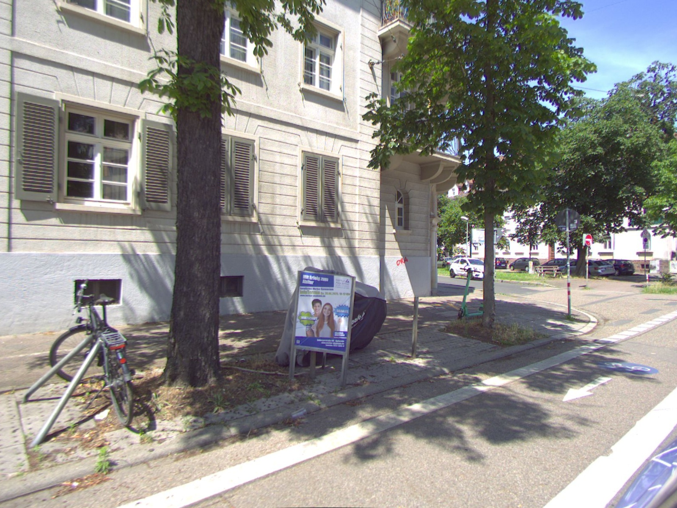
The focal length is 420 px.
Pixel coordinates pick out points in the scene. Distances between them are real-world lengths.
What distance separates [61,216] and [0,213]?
83 centimetres

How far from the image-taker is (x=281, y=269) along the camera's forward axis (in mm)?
10002

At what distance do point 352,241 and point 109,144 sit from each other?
6280mm

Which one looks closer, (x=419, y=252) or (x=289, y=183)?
(x=289, y=183)

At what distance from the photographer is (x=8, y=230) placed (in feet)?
21.5

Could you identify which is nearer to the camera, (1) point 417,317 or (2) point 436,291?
(1) point 417,317

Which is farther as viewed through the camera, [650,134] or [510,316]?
[650,134]

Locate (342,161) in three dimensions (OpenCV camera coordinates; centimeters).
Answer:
(9, -240, 1127)

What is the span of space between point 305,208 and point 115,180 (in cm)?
430

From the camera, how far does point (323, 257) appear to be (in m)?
10.8

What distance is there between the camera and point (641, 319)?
34.7 feet

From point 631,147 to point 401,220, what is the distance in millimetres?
20997

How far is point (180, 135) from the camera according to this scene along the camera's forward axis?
4.36m

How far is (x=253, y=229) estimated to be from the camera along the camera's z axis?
9548 mm

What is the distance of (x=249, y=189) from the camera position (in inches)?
370

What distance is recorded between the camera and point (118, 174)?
803 cm

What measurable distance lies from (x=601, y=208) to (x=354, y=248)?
23.2m

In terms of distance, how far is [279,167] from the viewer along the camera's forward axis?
32.7 ft

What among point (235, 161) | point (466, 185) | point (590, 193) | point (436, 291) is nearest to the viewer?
point (466, 185)

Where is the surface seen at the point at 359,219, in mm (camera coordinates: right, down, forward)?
(590, -941, 11745)

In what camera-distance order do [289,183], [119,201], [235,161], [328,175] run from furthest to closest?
[328,175] → [289,183] → [235,161] → [119,201]

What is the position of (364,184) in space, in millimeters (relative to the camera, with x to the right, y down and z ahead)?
(741, -1871, 11828)

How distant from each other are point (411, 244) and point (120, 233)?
28.9 feet
